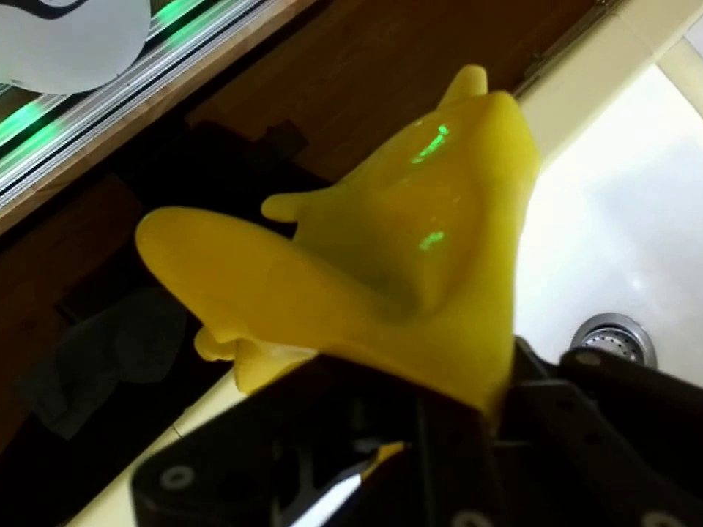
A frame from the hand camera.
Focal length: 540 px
farther of the spot at pixel (701, 43) and the spot at pixel (67, 305) = the spot at pixel (67, 305)
depth of the spot at pixel (75, 432) = 1081 mm
the spot at pixel (434, 463)-the spot at pixel (520, 320) closer to camera = the spot at pixel (434, 463)
